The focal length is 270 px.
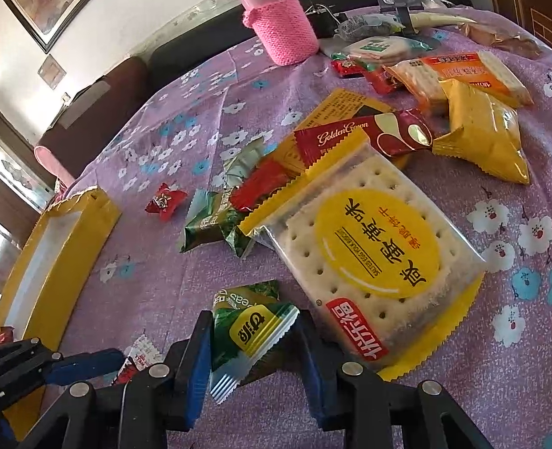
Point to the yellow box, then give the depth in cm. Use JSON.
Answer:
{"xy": [37, 263], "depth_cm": 32.7}

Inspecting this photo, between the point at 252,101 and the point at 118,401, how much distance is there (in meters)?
0.32

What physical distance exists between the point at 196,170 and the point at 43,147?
4.333 feet

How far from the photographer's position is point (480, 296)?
9.5 cm

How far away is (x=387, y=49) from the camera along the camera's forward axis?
24.4 centimetres

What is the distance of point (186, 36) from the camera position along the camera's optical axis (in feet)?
4.20

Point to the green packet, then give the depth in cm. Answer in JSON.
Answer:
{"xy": [250, 334], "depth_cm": 9.8}

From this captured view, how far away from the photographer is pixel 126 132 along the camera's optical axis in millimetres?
516

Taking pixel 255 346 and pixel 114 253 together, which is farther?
pixel 114 253

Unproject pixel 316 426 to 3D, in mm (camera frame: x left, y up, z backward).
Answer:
(-19, -83, -91)

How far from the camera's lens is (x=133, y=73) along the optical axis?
1.44 meters

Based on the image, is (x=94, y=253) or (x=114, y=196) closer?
(x=94, y=253)

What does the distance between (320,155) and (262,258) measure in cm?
6.9

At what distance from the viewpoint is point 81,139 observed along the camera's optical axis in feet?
3.77

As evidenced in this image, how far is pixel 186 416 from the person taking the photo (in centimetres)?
5.9

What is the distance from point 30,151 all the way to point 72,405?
145.06 inches

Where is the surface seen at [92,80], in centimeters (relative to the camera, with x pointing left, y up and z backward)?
(149.1, 126.2, -168.8)

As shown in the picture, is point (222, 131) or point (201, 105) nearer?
point (222, 131)

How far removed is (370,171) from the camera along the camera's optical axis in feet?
0.39
